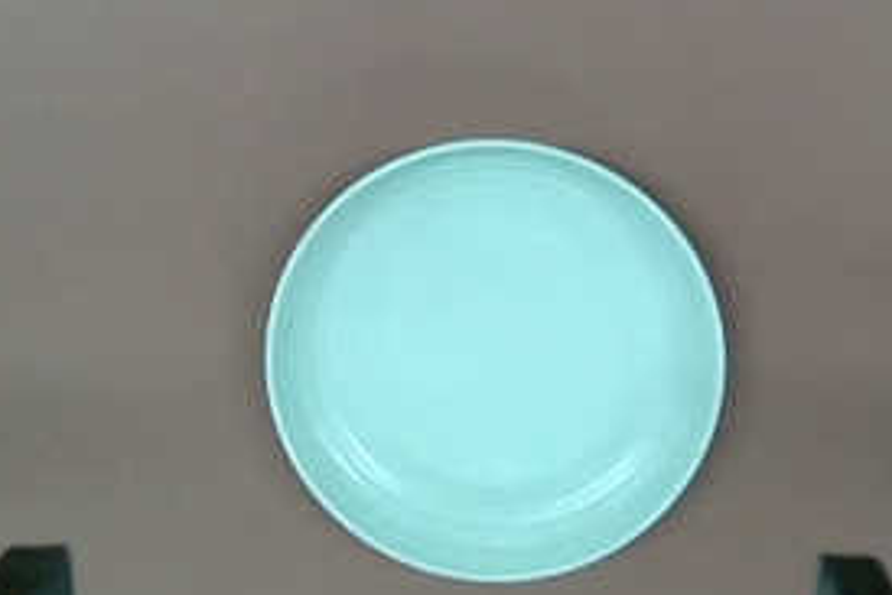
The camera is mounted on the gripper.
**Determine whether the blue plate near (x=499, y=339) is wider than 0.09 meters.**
Yes.

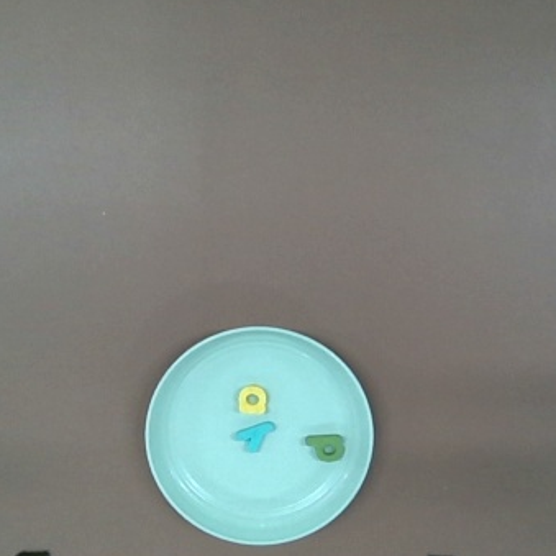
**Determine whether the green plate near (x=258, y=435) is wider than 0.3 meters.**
No.

